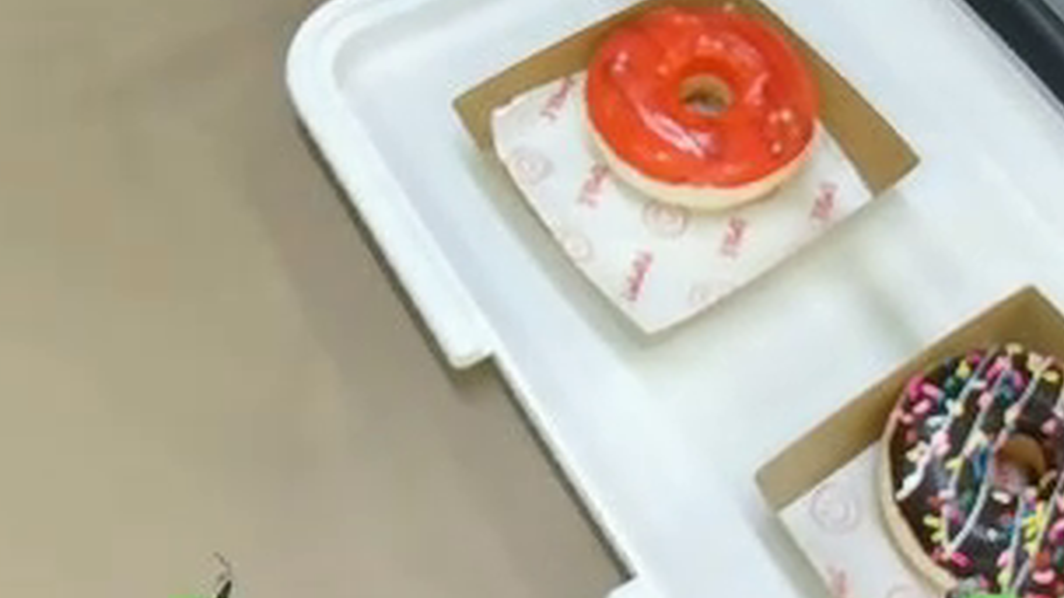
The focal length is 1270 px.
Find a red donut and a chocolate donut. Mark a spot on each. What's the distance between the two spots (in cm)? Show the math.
Red donut: at (694, 96), depth ≈ 50.0 cm
Chocolate donut: at (1006, 473), depth ≈ 41.7 cm
Difference in the image plane ≈ 17.3 cm
Depth difference = 50.0 - 41.7 = 8.3 cm
Distance = √(difference in the image plane² + depth difference²) = √(17.3² + 8.3²) = 19.2 cm
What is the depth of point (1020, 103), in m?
0.54
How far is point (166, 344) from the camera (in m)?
0.47
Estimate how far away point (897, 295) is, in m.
0.49
